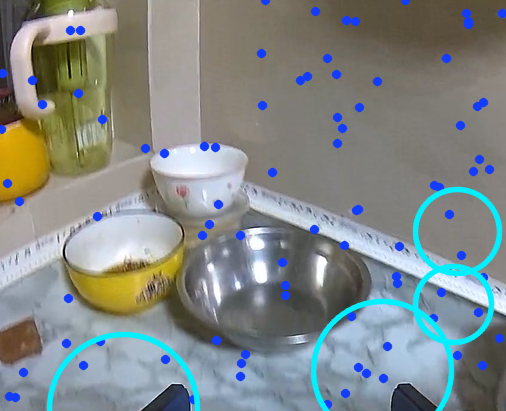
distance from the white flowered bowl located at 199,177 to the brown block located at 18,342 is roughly 10 inches
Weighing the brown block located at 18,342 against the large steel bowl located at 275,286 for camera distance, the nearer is the brown block.
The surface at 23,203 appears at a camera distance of 17 inches.
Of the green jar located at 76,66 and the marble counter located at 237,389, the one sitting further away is the green jar.
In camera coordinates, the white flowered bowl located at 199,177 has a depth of 18 inches.
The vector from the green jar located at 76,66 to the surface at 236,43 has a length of 7 inches.
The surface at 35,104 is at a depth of 15 inches.
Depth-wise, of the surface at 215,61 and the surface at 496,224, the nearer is the surface at 496,224.
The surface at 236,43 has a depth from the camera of 20 inches.
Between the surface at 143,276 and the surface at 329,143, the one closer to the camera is the surface at 143,276.
